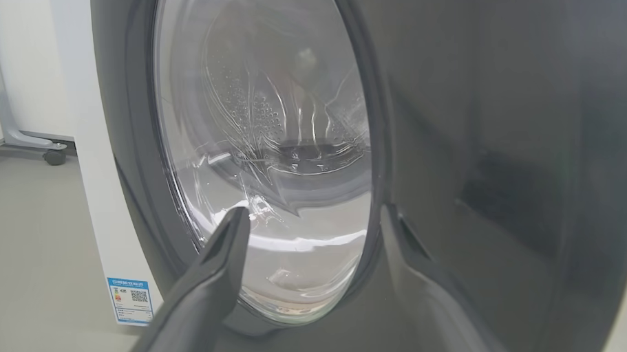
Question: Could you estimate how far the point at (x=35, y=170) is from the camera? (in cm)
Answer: 105.3

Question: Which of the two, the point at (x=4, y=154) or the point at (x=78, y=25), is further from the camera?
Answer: point at (x=4, y=154)

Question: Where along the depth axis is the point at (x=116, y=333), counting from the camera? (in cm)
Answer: 59.3

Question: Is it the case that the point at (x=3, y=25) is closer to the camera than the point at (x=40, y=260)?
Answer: No

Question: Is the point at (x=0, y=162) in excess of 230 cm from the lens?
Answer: No

